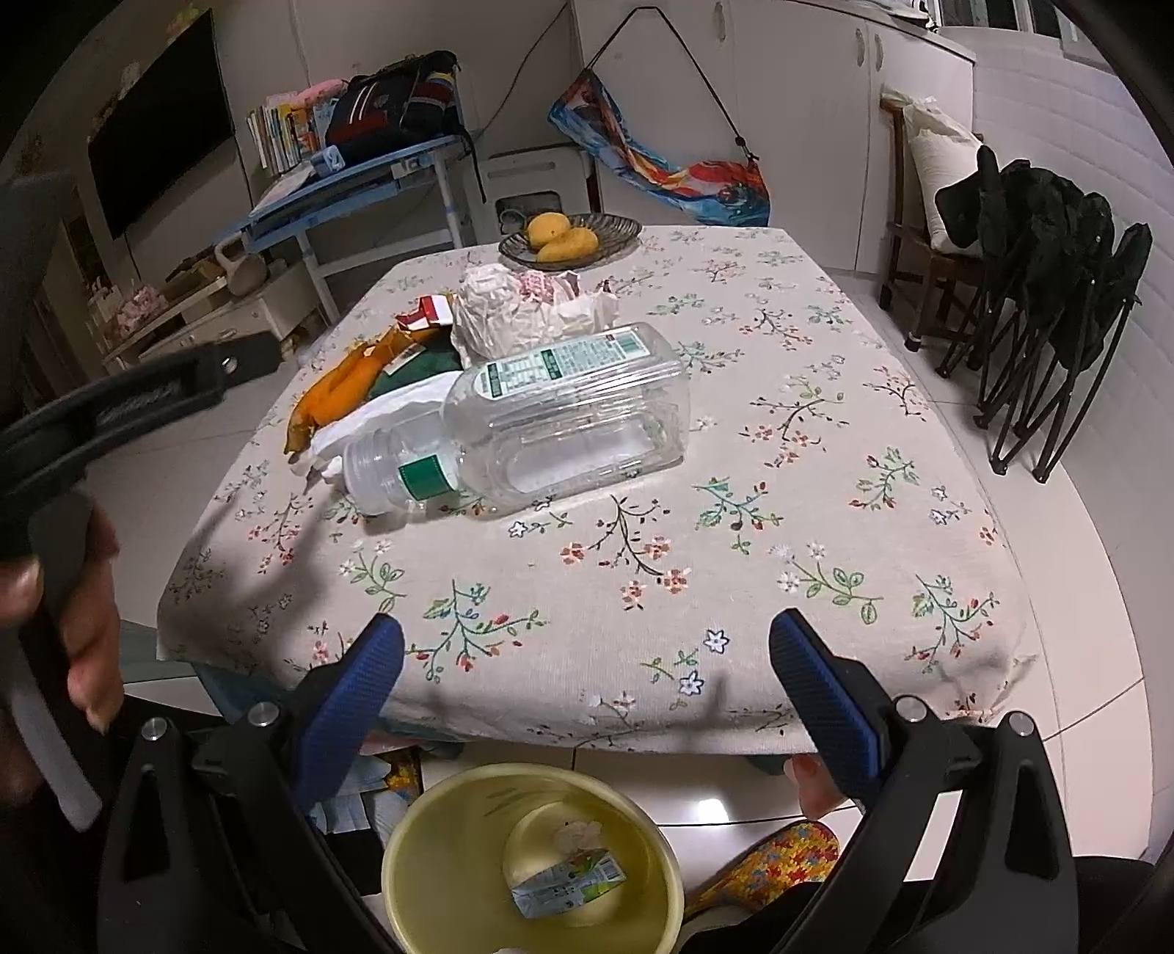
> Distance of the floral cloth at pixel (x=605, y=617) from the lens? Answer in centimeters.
16.6 centimeters
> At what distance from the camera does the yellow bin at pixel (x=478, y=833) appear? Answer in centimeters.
35.1 centimeters
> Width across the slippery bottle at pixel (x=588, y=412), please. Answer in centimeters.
6.7 centimeters
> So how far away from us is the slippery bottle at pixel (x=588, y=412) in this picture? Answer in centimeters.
19.0 centimeters
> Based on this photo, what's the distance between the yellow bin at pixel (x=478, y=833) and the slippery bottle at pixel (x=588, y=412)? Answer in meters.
0.425 meters
